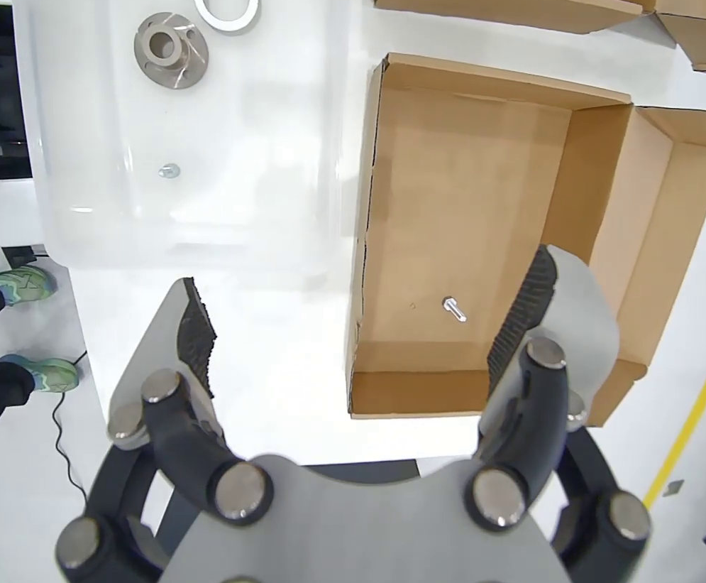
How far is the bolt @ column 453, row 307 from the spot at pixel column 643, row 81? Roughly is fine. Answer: 0.3 m.
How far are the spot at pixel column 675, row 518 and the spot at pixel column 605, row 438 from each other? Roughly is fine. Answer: 1.2 m.
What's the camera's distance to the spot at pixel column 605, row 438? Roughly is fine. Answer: 1.6 m.
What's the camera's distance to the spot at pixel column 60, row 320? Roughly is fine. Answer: 1.1 m.
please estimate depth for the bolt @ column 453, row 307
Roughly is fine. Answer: 0.4 m.
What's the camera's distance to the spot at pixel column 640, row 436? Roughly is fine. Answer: 1.6 m.
